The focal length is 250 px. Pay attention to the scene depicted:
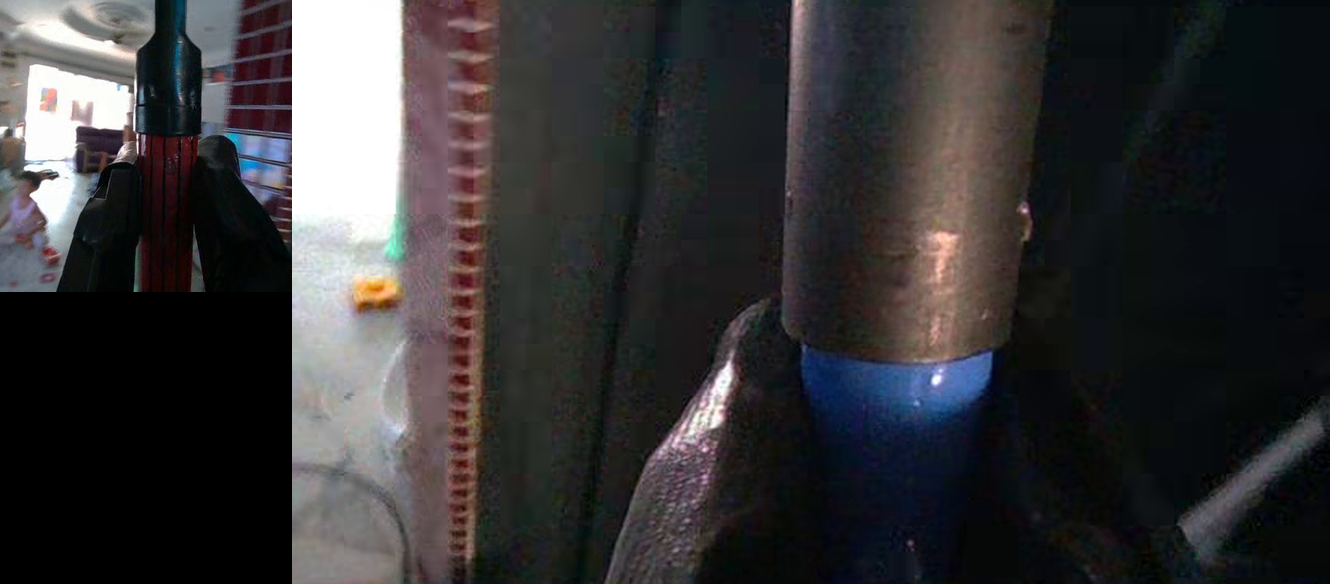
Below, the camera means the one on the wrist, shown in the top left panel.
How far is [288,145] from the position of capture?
1.412 ft

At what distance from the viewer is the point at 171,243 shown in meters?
0.086

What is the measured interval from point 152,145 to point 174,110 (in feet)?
0.043

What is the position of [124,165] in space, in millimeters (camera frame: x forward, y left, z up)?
(82, 7, -6)

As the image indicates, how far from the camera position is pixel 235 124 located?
51.8 centimetres

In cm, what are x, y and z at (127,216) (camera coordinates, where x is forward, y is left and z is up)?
(6.5, 0.5, -1.9)

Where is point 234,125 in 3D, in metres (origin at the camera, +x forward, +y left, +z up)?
(0.521, -0.188, 0.043)

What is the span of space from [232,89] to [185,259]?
49.6 cm

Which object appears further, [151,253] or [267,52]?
[267,52]

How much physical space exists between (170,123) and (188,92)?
1.1cm

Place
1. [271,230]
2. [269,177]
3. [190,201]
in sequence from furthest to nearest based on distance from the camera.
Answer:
[269,177], [190,201], [271,230]

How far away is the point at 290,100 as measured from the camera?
427 millimetres

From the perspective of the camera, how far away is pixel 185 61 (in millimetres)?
75

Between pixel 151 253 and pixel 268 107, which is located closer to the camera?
pixel 151 253

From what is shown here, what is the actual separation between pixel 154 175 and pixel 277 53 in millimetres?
467

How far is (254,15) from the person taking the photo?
1.584 ft

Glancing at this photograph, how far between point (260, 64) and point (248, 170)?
20.7 cm

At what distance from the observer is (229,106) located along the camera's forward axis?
1.740 ft

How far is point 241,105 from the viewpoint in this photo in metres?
0.506

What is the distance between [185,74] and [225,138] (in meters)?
0.044

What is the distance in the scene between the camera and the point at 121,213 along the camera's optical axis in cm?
6.5

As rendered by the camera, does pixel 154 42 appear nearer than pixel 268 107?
Yes

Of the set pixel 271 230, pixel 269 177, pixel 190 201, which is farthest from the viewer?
pixel 269 177
